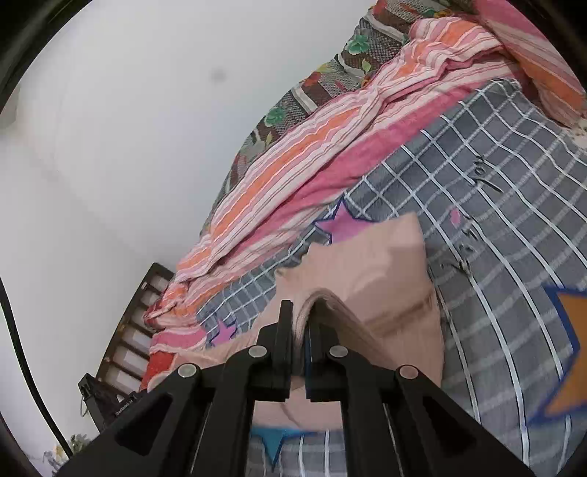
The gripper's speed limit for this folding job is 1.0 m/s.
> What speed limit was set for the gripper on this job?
The gripper's speed limit is 1.0 m/s.
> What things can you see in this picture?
I can see a folded pinkish-beige cloth, a dark patterned sheet with stars, some striped and patterned fabric, pale walls, and a black gripper at the bottom.
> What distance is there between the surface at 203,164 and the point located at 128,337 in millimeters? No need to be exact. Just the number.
982
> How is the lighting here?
Soft daylight with rows of light spots
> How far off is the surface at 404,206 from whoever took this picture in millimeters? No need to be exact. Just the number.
329
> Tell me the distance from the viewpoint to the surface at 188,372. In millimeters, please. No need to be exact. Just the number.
62
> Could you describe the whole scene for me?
A wide-angle camera looks over a bed-like surface covered with a dark grey sheet that has pale lines and colourful stars. A plain pinkish-beige cloth lies partly folded in the middle, with the black gripper in front of it. Striped pink and orange fabric and a patterned cloth lie along the far side, next to a pale wall.
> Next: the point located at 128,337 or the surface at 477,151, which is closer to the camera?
surface at 477,151
